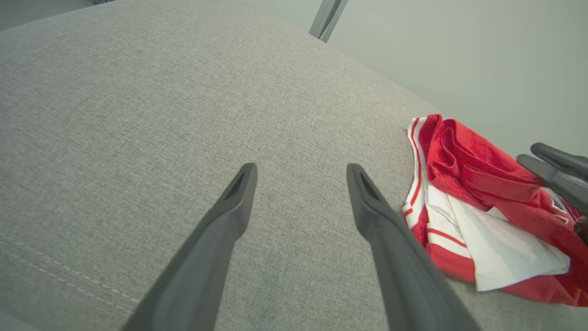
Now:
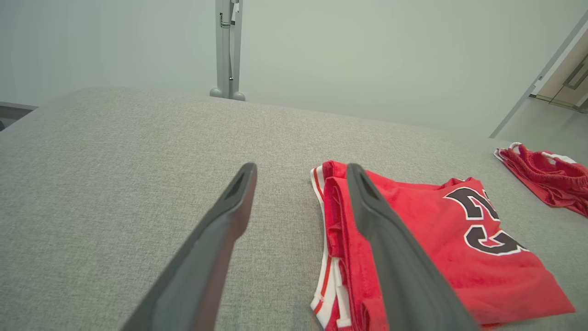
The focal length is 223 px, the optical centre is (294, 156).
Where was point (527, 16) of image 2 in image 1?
out of view
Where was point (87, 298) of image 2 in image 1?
[235, 128]
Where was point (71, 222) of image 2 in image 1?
[222, 74]
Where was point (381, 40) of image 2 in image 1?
[484, 49]
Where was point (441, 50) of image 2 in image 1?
[537, 81]
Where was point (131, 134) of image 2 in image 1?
[262, 35]
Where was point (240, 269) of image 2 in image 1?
[347, 162]
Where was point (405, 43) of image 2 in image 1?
[505, 60]
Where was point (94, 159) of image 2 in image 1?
[236, 40]
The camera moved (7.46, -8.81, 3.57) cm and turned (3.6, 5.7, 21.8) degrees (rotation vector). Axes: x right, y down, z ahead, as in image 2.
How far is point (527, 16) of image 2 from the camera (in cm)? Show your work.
Same point in image 1: out of view, so can't triangulate
Estimated depth ≈ 55.1 cm
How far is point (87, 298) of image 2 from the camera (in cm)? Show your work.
Same point in image 1: (235, 128)
Lens distortion: too large to triangulate
Estimated depth ≈ 14.5 cm
